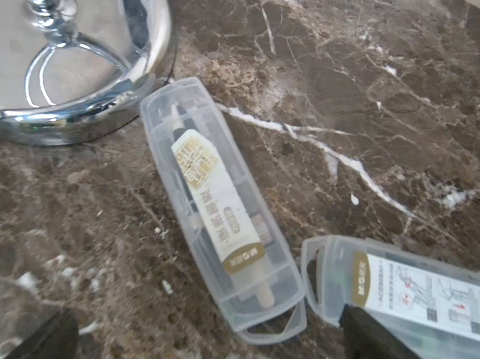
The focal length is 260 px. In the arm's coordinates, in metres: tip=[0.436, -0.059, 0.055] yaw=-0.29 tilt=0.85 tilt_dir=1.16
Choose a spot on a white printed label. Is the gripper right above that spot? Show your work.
White printed label: pixel (419, 296)
Spot straight below the gripper: (196, 311)
Error right in the picture ≈ 0.109 m
Error up in the picture ≈ 0.006 m
Picture right, in the arm's axes = (cos(yaw), sin(yaw)) = (cos(-0.29), sin(-0.29)) = (0.958, -0.286)
Picture up, in the arm's axes = (-sin(yaw), cos(yaw)) = (0.286, 0.958)
Move = error right × picture right + error up × picture up = 0.109 × (0.958, -0.286) + 0.006 × (0.286, 0.958) = (0.106, -0.025) m
Goal = tip + move = (0.436, -0.059) + (0.106, -0.025) = (0.542, -0.084) m
Distance to move = √(0.106² + (-0.025)²) = 0.109 m
Lined up (within 0.02 m)? 0.109 ≥ 0.02, so no
